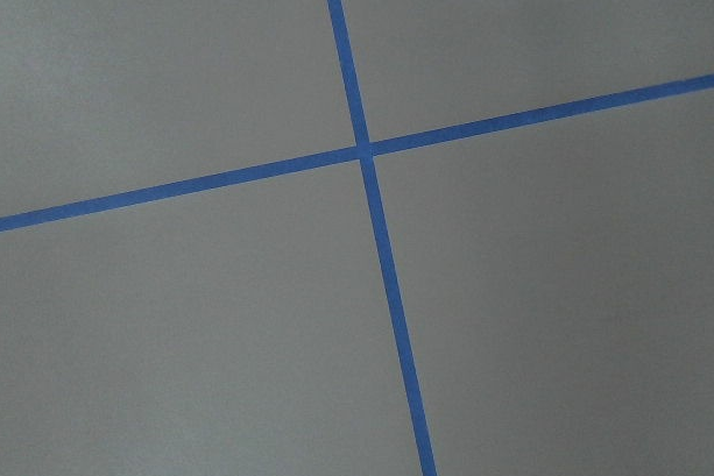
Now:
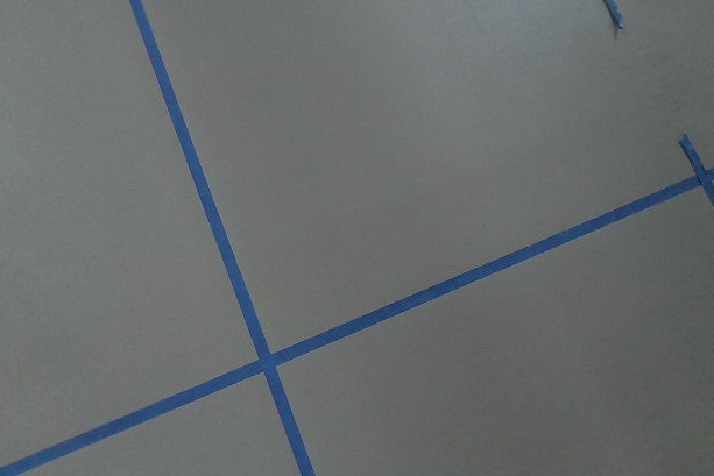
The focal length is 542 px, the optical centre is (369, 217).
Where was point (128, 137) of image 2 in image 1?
out of view
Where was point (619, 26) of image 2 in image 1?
out of view
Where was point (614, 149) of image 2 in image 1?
out of view
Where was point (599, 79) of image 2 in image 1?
out of view
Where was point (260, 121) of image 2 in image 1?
out of view
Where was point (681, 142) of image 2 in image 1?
out of view
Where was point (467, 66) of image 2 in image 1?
out of view
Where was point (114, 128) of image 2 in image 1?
out of view
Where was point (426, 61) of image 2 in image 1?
out of view
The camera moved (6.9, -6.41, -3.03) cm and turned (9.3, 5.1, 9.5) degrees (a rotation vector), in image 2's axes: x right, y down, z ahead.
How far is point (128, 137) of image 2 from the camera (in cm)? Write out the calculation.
In image 1: out of view, so can't triangulate
Depth: about 46.4 cm
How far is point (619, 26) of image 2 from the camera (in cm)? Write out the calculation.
In image 1: out of view, so can't triangulate
Depth: about 49.7 cm
